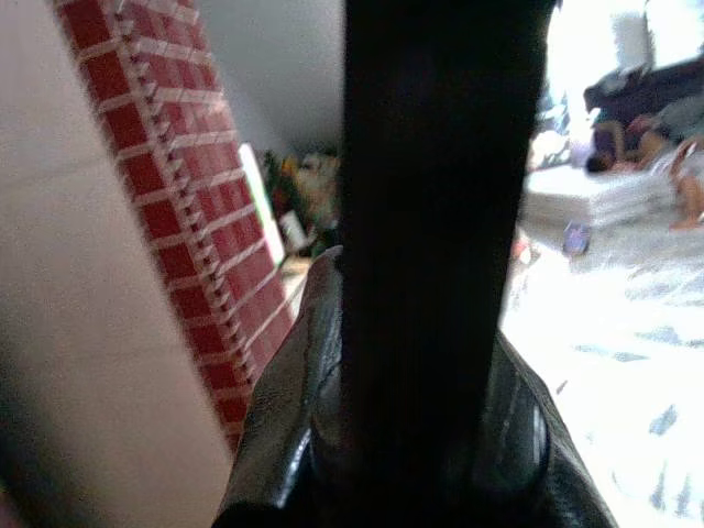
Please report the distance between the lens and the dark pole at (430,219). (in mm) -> 51
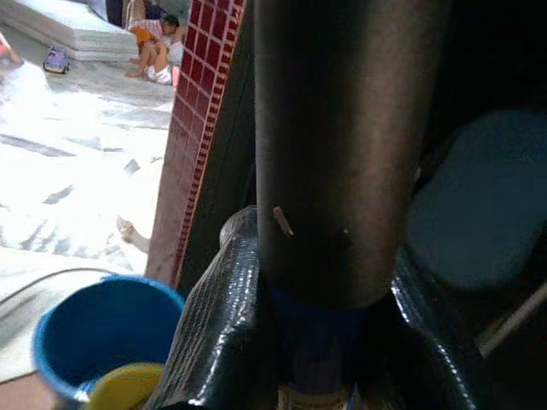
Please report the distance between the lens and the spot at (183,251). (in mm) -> 878
